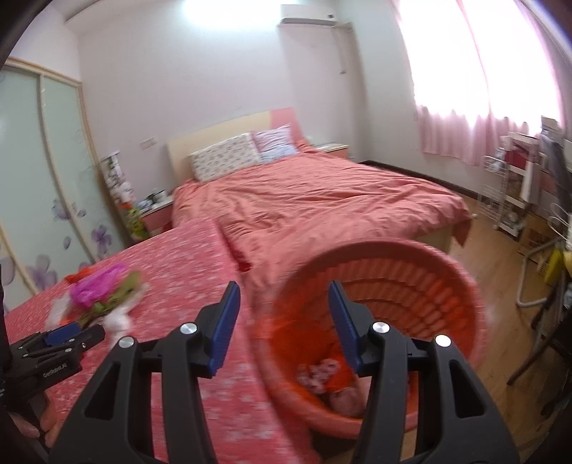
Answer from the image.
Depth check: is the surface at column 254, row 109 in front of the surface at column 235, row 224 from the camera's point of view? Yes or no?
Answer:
no
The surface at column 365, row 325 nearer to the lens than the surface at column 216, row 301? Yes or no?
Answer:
yes
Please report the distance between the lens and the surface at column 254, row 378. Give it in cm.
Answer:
17.0
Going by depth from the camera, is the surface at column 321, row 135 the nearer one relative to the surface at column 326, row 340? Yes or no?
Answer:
no
